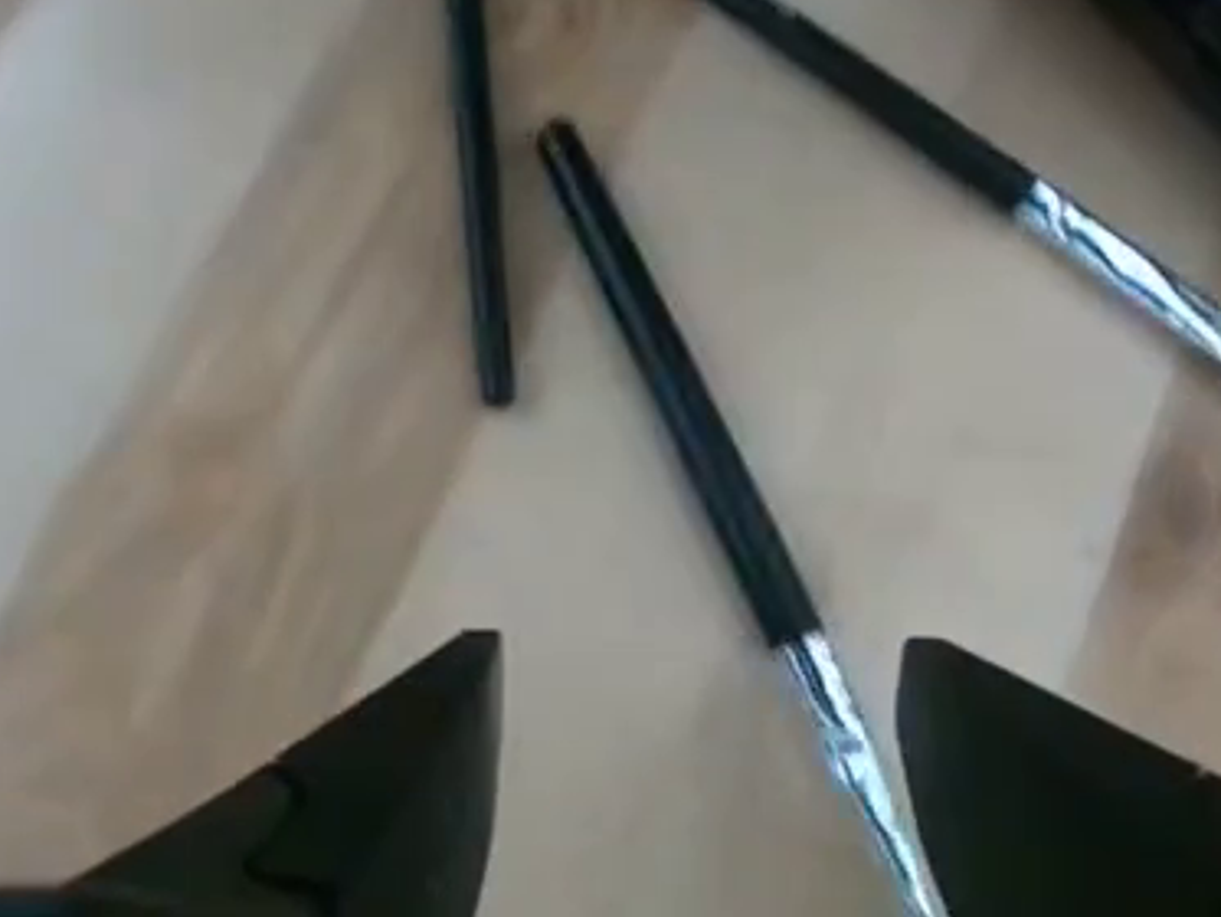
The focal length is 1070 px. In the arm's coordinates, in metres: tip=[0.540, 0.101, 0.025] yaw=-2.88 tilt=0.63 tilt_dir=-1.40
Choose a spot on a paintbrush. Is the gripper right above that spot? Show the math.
Paintbrush: at (761, 564)
Where the gripper would land: (667, 701)
Gap right in the image ≈ 0.013 m
Gap up in the image ≈ 0.018 m
Image right, in the arm's axes = (cos(yaw), sin(yaw)) = (cos(-2.88), sin(-2.88)) = (-0.966, -0.259)
Image up, in the arm's axes = (-sin(yaw), cos(yaw)) = (0.259, -0.966)
Move = gap right × image right + gap up × image up = 0.013 × (-0.966, -0.259) + 0.018 × (0.259, -0.966) = (-0.008, -0.021) m
New position = tip + move = (0.540, 0.101) + (-0.008, -0.021) = (0.532, 0.080) m
Distance to move = √((-0.008)² + (-0.021)²) = 0.022 m
Lined up (within 0.02 m)? 0.022 ≥ 0.02, so no
